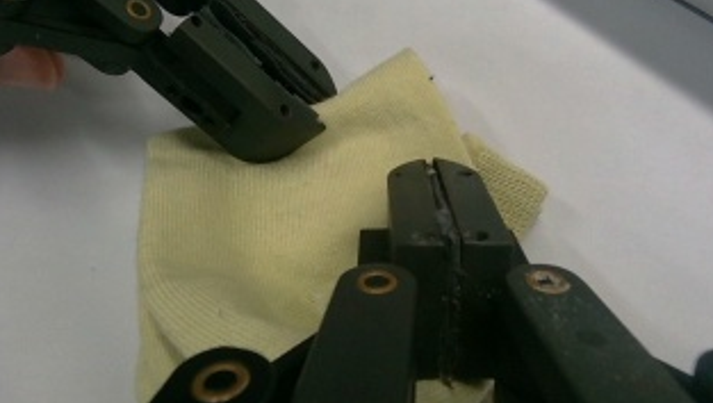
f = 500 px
Roughly how far is pixel <92, 351> from pixel <702, 48> in the actual scene in m? Number only.

0.186

What depth does the camera see pixel <493, 242> at in m? Number only.

0.072

Which is the closer of the two, pixel <92, 351> or pixel <335, 269>?

pixel <335, 269>

What's the depth to pixel <607, 192> in m? Number only.

0.123

Which one's further back, pixel <379, 181> or pixel <702, 48>?

pixel <702, 48>

does pixel <14, 322> sit further than 0.07 meters away from the lens
Yes or no?

yes

What distance is there between pixel <379, 181> and pixel <493, 242> in m? Number only.

0.042

